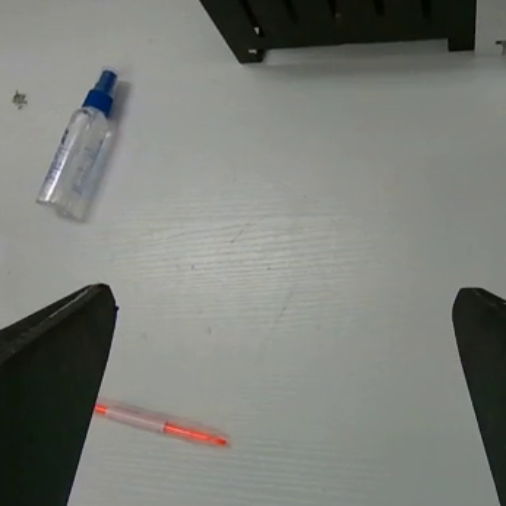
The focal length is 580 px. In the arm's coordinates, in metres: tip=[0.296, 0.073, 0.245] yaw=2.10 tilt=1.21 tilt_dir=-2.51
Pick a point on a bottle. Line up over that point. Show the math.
Bottle: pixel (75, 170)
Going straight down, the gripper lands at: (391, 373)
Offset right in the picture ≈ -0.241 m
Offset up in the picture ≈ 0.164 m
Picture right, in the arm's axes = (cos(yaw), sin(yaw)) = (cos(2.10), sin(2.10)) = (-0.505, 0.863)
Picture up, in the arm's axes = (-sin(yaw), cos(yaw)) = (-0.863, -0.505)
Move = offset right × picture right + offset up × picture up = -0.241 × (-0.505, 0.863) + 0.164 × (-0.863, -0.505) = (-0.020, -0.291) m
New position = tip + move = (0.296, 0.073) + (-0.020, -0.291) = (0.276, -0.218) m
Distance to move = √((-0.020)² + (-0.291)²) = 0.292 m
Already lined up (within 0.02 m)? 0.292 ≥ 0.02, so no
